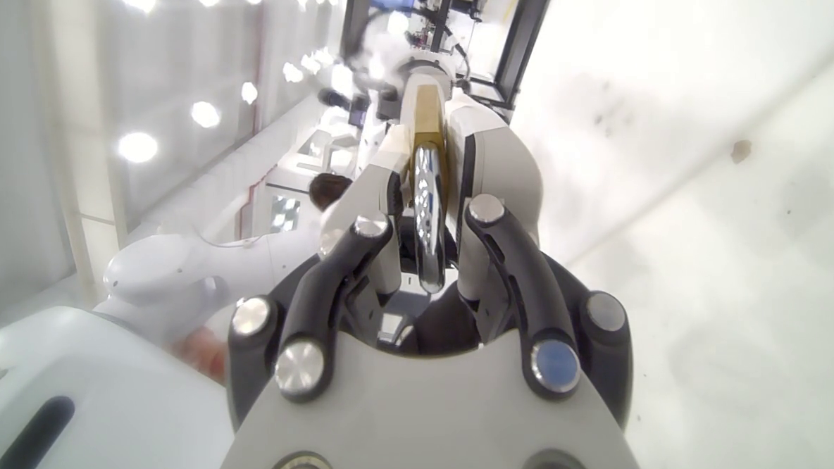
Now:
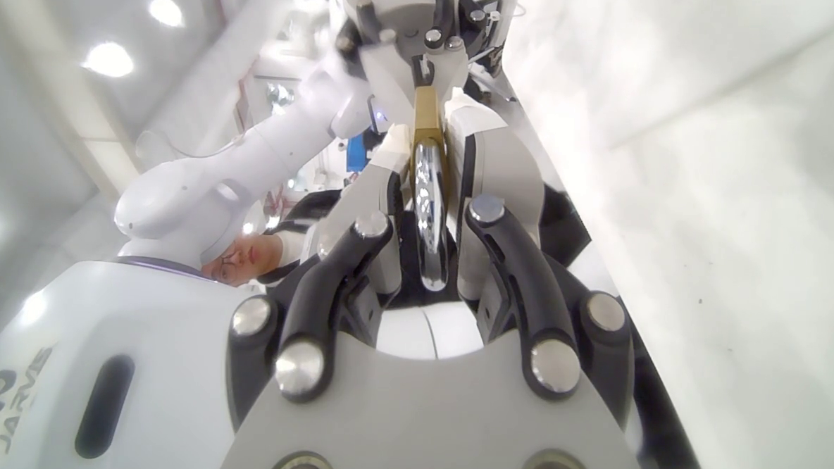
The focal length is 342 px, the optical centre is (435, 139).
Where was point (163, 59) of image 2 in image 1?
[186, 155]
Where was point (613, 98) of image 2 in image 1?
[573, 218]
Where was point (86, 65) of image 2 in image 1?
[114, 147]
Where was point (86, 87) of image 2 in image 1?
[105, 167]
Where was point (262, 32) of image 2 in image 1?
[286, 145]
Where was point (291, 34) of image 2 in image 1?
[312, 150]
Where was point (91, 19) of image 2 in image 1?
[135, 108]
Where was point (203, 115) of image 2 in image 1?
[205, 213]
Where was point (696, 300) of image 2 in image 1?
[641, 416]
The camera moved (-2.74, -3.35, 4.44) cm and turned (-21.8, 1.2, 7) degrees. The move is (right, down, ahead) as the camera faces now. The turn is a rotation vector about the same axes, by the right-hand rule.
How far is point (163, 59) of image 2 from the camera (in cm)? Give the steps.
Same point in image 1: (186, 155)
Lens distortion: small
Without the rotation = (186, 155) rotated by (21.8, -1.2, -7) degrees = (161, 54)
Parallax in y = 54 - 59 = -5 px, too small to triangulate
Depth ≈ 357.7 cm
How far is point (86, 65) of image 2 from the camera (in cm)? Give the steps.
Same point in image 1: (114, 147)
Lens distortion: too large to triangulate
Depth ≈ 273.3 cm
